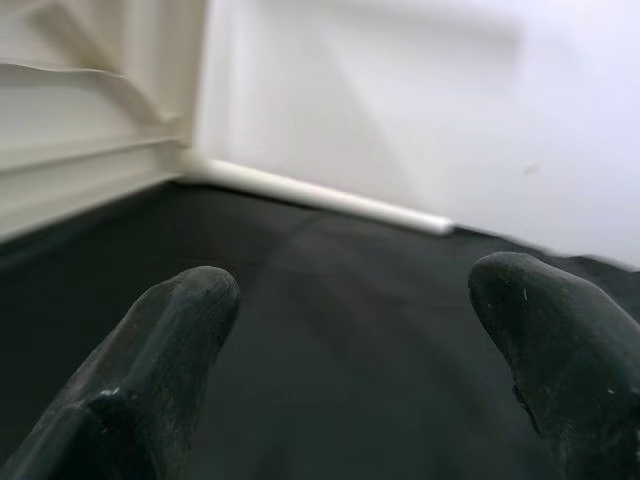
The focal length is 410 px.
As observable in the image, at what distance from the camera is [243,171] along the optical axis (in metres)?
0.568

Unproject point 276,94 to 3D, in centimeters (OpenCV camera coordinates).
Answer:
(-6.3, -20.4, 58.4)

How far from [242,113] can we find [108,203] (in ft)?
0.854

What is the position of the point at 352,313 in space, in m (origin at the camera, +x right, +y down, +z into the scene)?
(0.022, 0.053, 0.275)

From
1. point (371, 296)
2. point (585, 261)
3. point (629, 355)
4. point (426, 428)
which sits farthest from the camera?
point (585, 261)

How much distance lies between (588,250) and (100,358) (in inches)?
24.83

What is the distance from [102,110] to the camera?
38.3 centimetres

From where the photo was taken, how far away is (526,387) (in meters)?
0.078

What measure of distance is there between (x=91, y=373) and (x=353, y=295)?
251mm

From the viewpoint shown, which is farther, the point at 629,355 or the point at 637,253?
the point at 637,253

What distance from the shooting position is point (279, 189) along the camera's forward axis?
0.558m

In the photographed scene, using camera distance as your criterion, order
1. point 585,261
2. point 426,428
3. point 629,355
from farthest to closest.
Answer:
1. point 585,261
2. point 426,428
3. point 629,355

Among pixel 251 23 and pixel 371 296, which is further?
pixel 251 23

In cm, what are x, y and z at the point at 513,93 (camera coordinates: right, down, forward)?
(25.4, -18.6, 52.8)

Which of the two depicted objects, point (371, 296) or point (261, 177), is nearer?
point (371, 296)

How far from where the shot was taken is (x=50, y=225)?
332 millimetres

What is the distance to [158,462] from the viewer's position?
0.063 meters

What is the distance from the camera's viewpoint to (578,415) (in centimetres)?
6.4

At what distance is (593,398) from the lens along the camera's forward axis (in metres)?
0.061

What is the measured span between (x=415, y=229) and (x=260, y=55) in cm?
32.8

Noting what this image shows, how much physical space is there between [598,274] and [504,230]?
125 millimetres

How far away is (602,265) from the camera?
0.519 metres

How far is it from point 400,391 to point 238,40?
53.5 cm
